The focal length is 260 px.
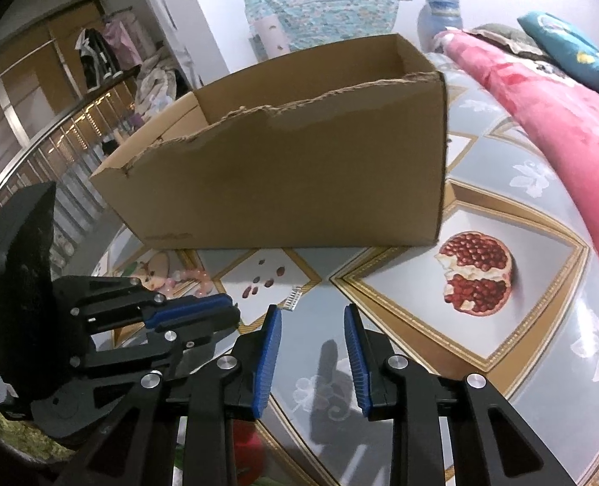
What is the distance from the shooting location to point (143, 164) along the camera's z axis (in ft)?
0.510

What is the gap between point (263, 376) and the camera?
74 mm

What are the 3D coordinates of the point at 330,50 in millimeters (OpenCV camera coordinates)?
(32, -225, 242)

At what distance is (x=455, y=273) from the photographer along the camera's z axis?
0.139 m

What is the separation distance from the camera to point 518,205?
0.136 m

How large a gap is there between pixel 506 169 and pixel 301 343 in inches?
8.12

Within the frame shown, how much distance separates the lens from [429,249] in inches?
6.20

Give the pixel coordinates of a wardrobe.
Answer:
(33,99)

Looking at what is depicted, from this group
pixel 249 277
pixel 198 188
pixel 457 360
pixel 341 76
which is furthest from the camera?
pixel 341 76

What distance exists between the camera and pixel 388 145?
0.111 meters

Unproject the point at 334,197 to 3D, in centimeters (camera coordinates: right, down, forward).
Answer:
(2.0, -2.6, 14.6)

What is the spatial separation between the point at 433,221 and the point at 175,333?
162 millimetres

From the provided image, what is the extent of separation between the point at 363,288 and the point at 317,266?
0.038 metres

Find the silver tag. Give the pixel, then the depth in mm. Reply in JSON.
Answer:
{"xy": [292, 300], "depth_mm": 169}

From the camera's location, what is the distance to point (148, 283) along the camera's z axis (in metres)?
0.237

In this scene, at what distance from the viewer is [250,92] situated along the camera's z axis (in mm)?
306

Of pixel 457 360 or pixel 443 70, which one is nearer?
pixel 457 360

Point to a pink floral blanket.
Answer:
(584,150)

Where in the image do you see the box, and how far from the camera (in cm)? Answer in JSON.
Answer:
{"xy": [291, 175], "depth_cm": 14.0}

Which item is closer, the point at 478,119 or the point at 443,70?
the point at 478,119

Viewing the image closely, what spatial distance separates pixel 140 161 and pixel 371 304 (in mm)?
182
